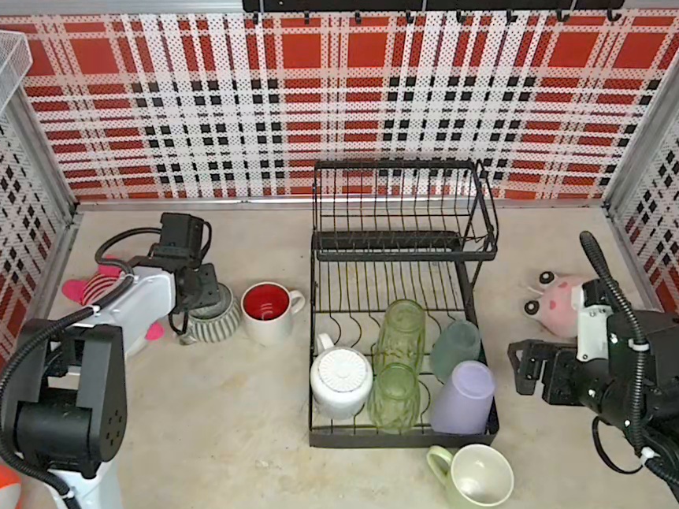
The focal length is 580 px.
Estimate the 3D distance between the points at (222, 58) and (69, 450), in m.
0.730
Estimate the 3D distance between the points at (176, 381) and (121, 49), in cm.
58.1
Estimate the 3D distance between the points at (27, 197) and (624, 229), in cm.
124.0
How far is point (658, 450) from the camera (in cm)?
49.8
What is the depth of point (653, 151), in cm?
112.3
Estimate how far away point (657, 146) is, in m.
1.112
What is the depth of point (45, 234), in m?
1.209
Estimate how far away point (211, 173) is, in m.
1.245
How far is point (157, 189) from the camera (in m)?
1.272
